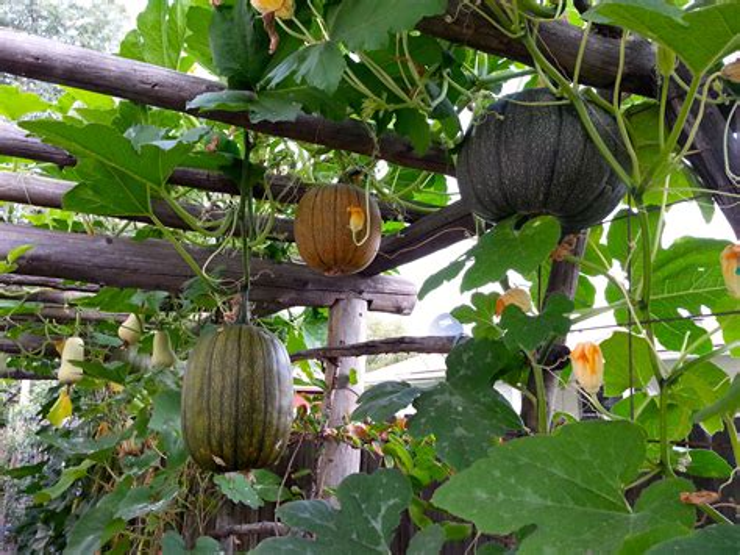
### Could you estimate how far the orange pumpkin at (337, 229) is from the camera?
Approx. 2.54 metres.

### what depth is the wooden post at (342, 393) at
Approx. 3.43 metres.

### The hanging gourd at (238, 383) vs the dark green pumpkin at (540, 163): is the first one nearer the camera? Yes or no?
No.

